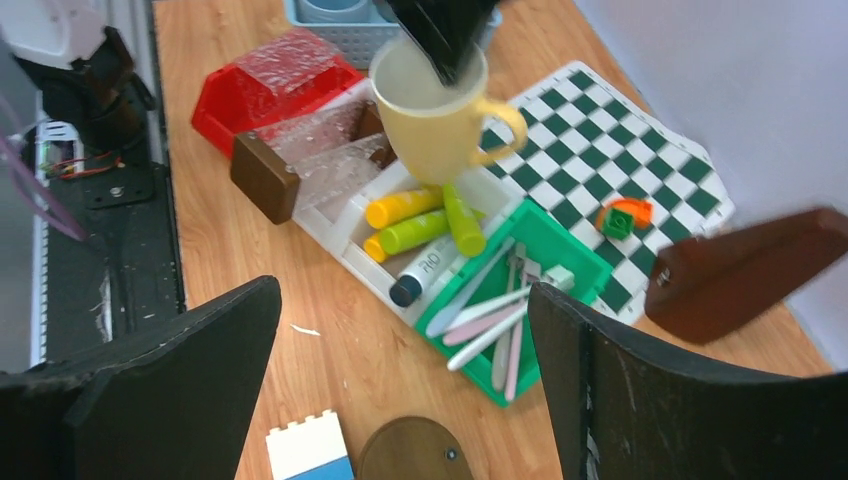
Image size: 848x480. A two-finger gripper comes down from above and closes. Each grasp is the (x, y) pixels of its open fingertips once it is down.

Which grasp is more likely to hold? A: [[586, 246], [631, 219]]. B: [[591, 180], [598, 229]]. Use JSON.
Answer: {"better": "A", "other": "finger_hits_object"}

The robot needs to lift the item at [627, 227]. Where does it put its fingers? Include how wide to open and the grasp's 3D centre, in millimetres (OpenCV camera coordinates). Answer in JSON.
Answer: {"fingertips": [[587, 207], [629, 252]], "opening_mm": 78, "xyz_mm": [245, -10, 556]}

